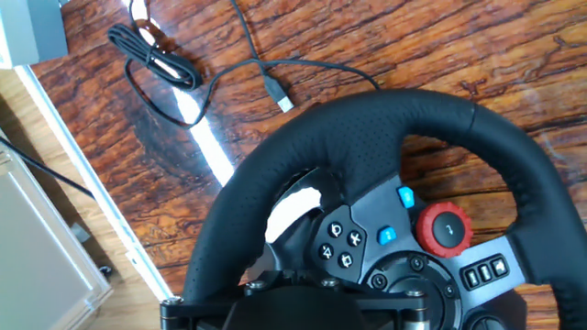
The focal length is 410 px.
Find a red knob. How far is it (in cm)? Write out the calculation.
Location: (443, 225)
Edge pixels: (441, 202), (447, 257)
Size in pixels = √((447 - 441)² + (257 - 202)²) = 55 px
True size ≈ 3.4 cm
Depth = focal length × true size / size in pixels = 410 × 3.4 / 55 = 25.3 cm
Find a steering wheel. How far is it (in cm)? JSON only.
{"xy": [343, 137], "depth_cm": 24.9}
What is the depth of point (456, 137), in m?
0.272
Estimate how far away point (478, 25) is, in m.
0.328
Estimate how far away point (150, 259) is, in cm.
59.0
